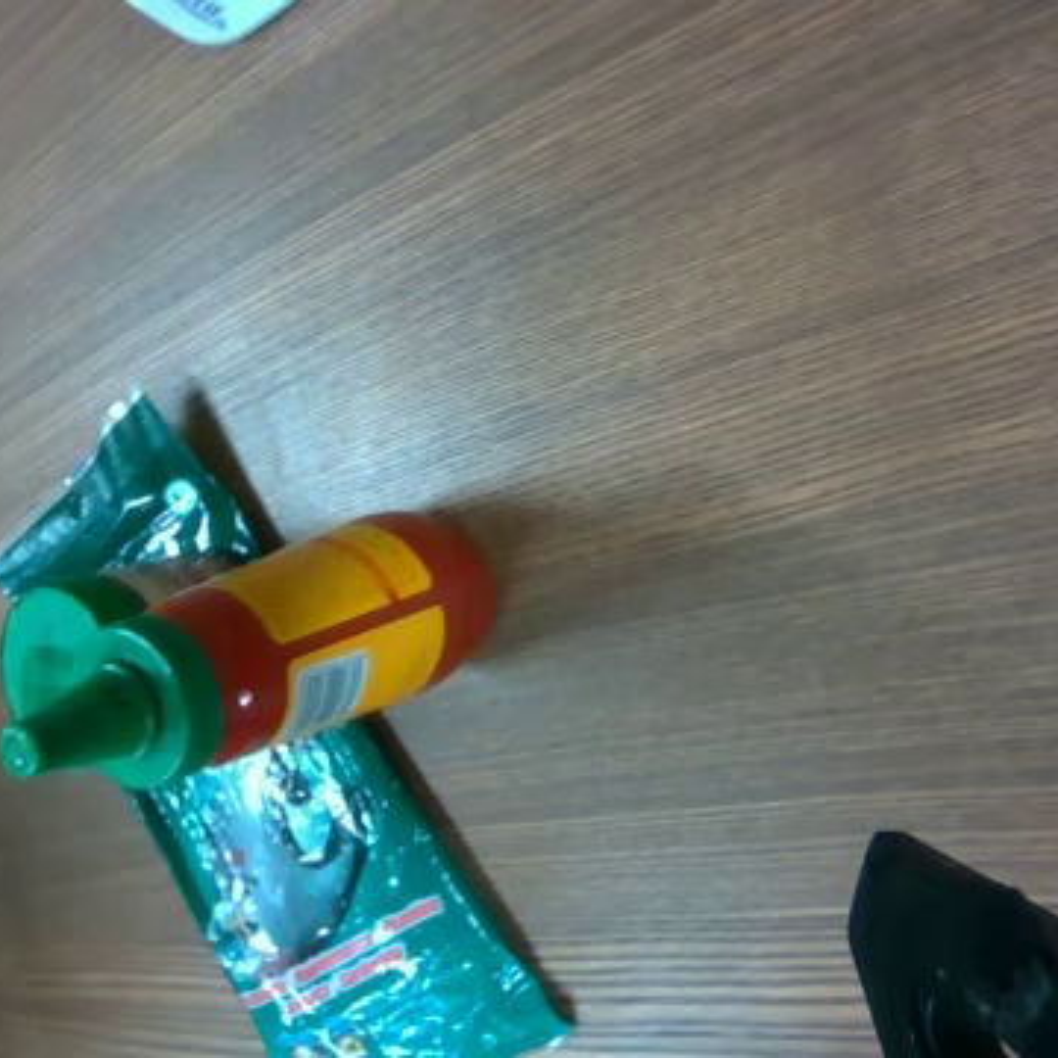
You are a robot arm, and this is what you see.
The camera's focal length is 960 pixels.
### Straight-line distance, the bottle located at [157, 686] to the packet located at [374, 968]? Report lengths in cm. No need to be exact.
21

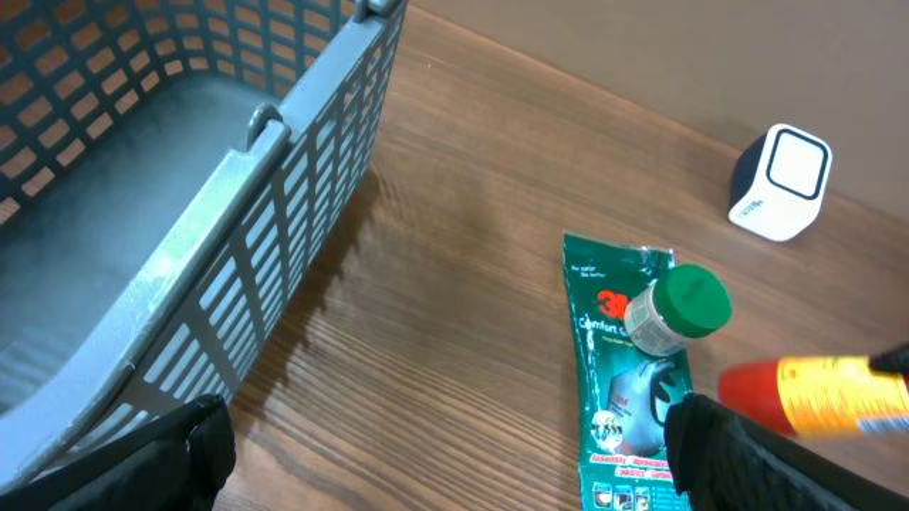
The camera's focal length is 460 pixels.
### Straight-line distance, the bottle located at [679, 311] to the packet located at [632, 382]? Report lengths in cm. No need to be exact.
9

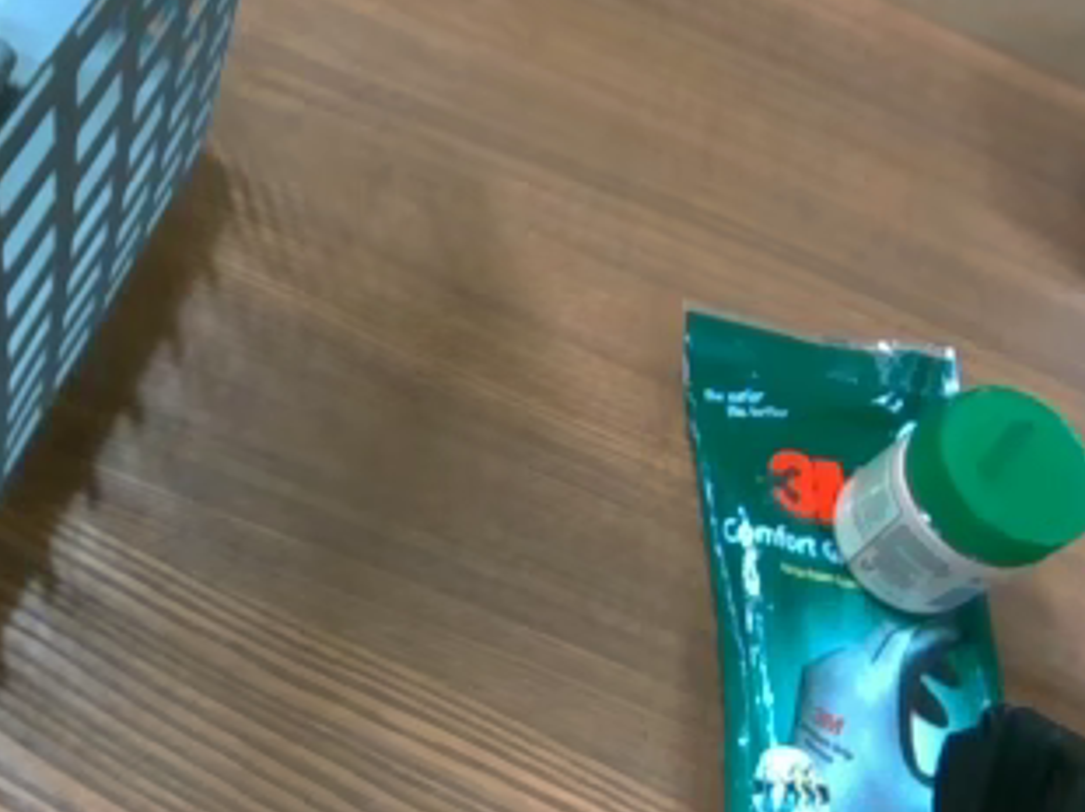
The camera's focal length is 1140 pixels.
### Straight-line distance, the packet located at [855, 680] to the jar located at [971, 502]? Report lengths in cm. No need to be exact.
9

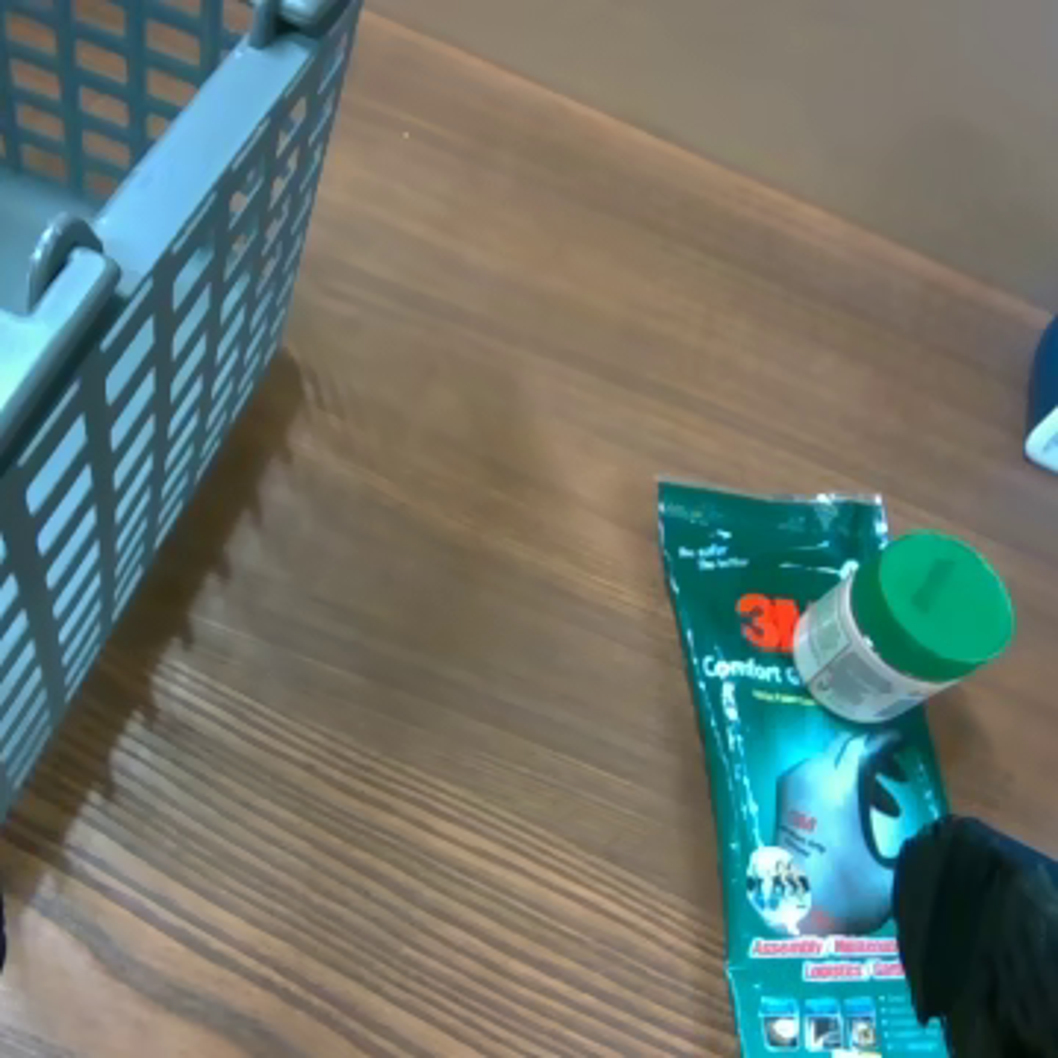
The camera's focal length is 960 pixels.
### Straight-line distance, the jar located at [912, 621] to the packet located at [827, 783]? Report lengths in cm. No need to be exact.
9

